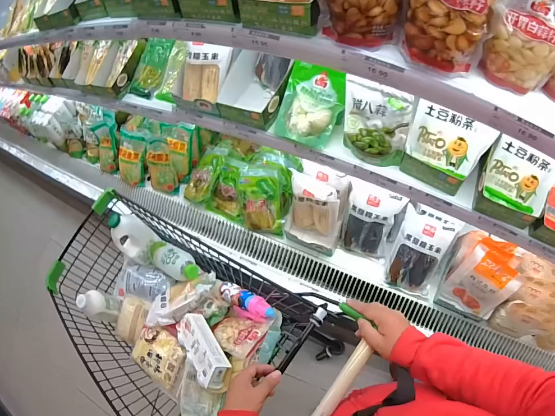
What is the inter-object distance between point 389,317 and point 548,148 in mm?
360

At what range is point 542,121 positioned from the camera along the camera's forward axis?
386 mm

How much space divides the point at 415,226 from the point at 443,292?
0.694 feet

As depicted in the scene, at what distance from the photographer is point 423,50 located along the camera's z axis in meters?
0.420

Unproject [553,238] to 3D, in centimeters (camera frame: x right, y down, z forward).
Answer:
(57.3, 4.2, 56.2)

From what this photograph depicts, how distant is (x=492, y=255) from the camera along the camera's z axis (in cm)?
73.5

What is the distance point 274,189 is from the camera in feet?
3.407

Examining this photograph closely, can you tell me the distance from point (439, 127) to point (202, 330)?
28.60 inches

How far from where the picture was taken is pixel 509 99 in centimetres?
41.1

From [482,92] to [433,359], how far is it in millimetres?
394

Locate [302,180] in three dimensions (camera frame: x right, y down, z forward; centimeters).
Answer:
(6.5, -7.3, 92.6)

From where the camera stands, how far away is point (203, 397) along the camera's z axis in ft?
2.626

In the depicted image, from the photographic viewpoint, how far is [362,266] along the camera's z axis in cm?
98.5

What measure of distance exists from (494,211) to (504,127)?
0.271m

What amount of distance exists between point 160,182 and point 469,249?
39.27 inches

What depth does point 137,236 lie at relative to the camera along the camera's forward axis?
3.291 ft

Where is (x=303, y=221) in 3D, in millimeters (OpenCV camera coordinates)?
(76, 41, 1036)

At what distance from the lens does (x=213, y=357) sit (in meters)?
0.764
